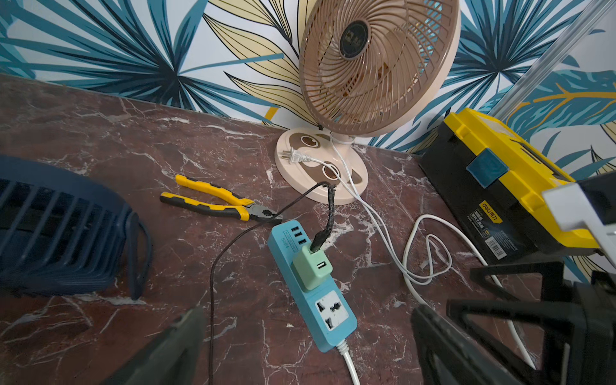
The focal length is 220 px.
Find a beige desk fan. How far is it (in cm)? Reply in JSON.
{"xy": [376, 66], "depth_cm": 29.7}
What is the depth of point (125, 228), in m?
0.197
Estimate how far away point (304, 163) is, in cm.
43.8
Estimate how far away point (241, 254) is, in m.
0.305
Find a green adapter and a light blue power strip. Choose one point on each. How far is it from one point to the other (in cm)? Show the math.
Green adapter: at (311, 267), depth ≈ 24.4 cm
Light blue power strip: at (325, 340), depth ≈ 24.6 cm
Difference in the image plane ≈ 8.1 cm
Depth difference = 24.6 - 24.4 = 0.2 cm
Straight-line distance = √(difference in the image plane² + depth difference²) = √(8.1² + 0.2²) = 8.1 cm
